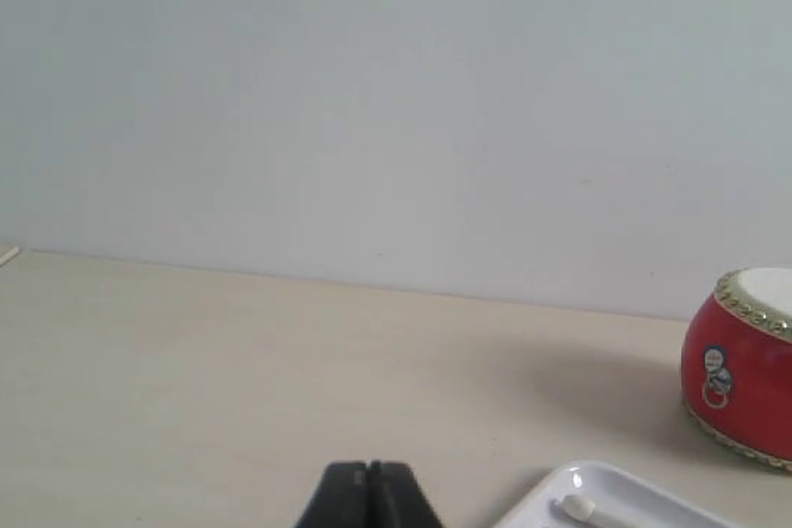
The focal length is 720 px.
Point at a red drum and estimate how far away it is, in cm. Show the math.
Pixel: (769, 369)
Endpoints: (761, 269), (761, 462)
Size in the image = 462 − 269 = 193 px
Real size ≈ 13.5 cm
Distance = focal length × real size ÷ size in the image = 720 × 13.5 ÷ 193 = 50.4 cm
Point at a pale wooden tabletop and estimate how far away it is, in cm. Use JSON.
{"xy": [195, 384], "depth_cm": 52.7}
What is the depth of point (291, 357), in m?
0.572
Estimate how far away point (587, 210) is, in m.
0.651
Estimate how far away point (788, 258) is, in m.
0.660
